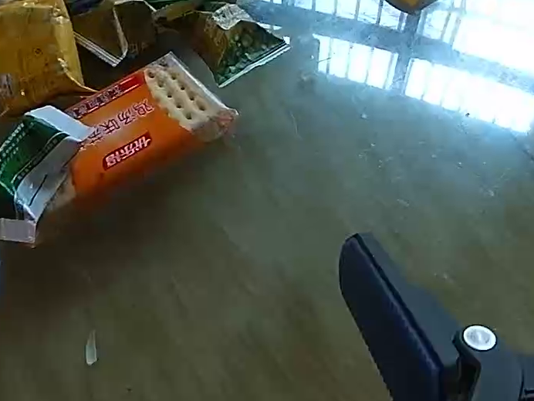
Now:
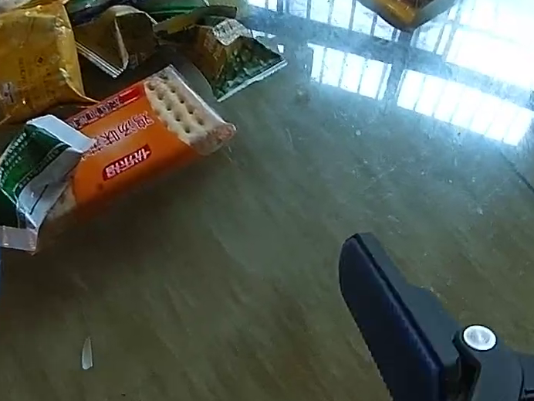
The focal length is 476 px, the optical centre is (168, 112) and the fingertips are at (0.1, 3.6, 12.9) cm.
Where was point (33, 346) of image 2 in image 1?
[40, 342]
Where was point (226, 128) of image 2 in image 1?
[228, 114]
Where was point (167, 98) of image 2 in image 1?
[168, 85]
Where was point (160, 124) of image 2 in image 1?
[161, 111]
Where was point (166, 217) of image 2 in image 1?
[168, 206]
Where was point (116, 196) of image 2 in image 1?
[117, 186]
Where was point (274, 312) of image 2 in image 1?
[282, 302]
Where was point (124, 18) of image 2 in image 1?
[123, 6]
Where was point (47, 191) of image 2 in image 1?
[46, 181]
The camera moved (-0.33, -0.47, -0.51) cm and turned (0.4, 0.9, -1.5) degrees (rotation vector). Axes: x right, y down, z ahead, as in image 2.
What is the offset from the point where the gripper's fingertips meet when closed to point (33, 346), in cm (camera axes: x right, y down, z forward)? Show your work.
Match in image 1: (40, 342)
Lens distortion: too large to triangulate
Depth by eye ≈ 21.7 cm
Right of the camera ≈ -6.9 cm
Down from the camera ≈ 12.1 cm
From the fingertips = (right, down, depth) − fingertips = (-6.9, 12.1, 21.7) − (0.1, 3.6, 12.9) = (-7.0, 8.5, 8.8) cm
Is that point where the fingertips would close? no
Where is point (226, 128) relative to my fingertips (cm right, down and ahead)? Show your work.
Match in image 1: (228, 114)
Lens distortion: small
Corrected for the turn = (228, 114) rotated by (-0.4, -0.9, 1.5) degrees = (220, 119)
Parallax in y = 119 − 128 = -9 px, too small to triangulate
Depth by eye ≈ 23.4 cm
Right of the camera = (x − centre x) × depth ÷ focal length = (226 − 168) × 23.4 ÷ 476 = 2.9 cm
Down from the camera = (y − centre y) × depth ÷ focal length = (128 − 112) × 23.4 ÷ 476 = 0.8 cm
From the fingertips = (right, down, depth) − fingertips = (2.9, 0.8, 23.4) − (0.1, 3.6, 12.9) = (2.8, -2.8, 10.5) cm
Is that point where the fingertips would close? no
